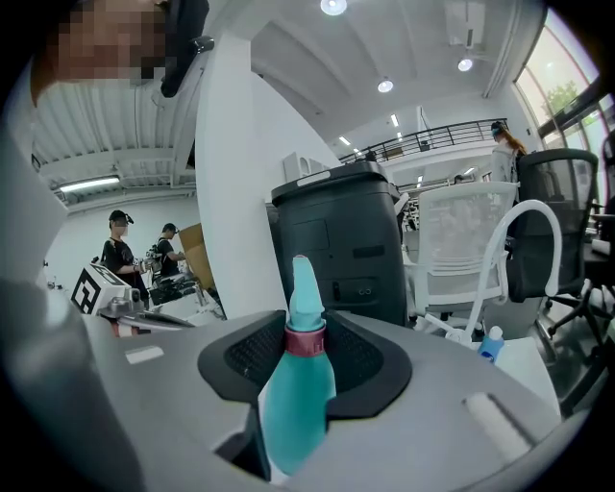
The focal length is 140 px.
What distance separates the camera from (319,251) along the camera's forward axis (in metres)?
0.593

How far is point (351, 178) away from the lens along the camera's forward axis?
49.8cm

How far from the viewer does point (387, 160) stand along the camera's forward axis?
433.7cm

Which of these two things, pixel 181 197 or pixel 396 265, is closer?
pixel 396 265

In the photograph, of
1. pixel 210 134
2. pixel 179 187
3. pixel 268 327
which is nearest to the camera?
pixel 268 327

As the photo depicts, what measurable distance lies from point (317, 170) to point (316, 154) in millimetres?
615

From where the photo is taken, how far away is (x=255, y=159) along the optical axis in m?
0.586

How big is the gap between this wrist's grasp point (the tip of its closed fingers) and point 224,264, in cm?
47.0

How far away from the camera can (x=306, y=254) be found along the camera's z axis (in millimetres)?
622

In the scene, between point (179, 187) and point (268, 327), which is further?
point (179, 187)

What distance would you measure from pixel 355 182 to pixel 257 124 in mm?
576

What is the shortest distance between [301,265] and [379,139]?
259.14 inches

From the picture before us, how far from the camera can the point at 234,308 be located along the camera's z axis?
495 millimetres

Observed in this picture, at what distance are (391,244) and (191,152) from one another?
3.019 meters

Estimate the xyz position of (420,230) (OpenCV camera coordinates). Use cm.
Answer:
(44.5, -4.3, 49.3)

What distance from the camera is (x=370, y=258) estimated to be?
20.49 inches

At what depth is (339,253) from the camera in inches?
22.04

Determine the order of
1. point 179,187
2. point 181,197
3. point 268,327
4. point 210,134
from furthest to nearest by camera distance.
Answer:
point 181,197 → point 179,187 → point 210,134 → point 268,327

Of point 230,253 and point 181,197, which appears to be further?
point 181,197

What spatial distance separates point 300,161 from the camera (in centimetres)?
187.5

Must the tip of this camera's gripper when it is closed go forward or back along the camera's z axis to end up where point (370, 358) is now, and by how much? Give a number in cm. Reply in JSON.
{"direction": "back", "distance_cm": 5.2}

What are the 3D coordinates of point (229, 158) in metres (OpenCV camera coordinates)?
(-0.319, -0.332, 0.492)

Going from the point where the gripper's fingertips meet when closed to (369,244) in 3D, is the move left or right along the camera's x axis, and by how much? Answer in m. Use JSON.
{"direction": "right", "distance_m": 0.234}

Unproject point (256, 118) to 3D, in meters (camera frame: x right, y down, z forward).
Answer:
(-0.269, -0.624, 0.585)

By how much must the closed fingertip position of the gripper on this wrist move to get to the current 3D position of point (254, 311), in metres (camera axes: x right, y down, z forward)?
(-0.217, 0.238, 0.431)

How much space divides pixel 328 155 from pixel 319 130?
295.5cm

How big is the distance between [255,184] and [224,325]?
2.053ft
